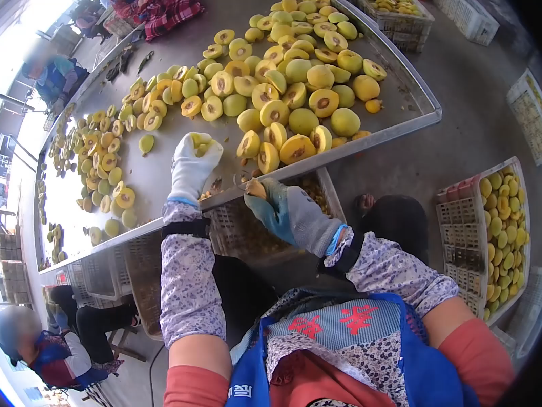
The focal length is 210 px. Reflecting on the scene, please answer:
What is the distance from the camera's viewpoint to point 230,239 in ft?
2.072

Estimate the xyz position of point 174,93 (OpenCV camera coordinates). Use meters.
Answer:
(-0.247, -0.287, 0.446)

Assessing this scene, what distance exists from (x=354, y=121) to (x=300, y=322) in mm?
364

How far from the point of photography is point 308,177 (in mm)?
670

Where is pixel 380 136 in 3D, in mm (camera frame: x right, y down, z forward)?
(194, -114, 315)

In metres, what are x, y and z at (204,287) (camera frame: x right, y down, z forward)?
(-0.101, 0.132, 0.293)

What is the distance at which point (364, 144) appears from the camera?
1.048ft

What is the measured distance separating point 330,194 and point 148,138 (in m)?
0.512

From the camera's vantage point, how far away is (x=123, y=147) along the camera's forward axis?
1.783 feet

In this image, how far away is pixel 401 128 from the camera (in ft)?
1.007

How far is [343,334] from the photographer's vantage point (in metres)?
0.210

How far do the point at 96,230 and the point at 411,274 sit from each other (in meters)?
0.828

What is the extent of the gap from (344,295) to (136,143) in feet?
2.213

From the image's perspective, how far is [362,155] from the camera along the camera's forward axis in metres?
0.685

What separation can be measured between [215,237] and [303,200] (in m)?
0.348

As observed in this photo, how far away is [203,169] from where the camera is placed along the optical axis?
34.9cm

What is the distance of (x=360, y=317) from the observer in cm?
22.1
